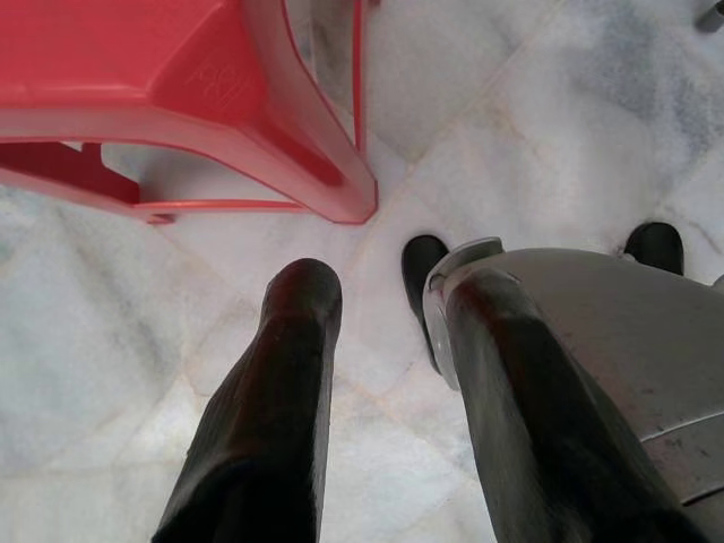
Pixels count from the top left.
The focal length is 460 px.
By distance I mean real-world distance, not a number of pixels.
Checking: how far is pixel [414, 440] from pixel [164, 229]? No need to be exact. 46 cm
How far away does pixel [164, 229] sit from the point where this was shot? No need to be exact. 64 cm
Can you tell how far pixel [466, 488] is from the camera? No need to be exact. 65 cm
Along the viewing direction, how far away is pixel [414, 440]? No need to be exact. 65 cm
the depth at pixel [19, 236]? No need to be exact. 66 cm
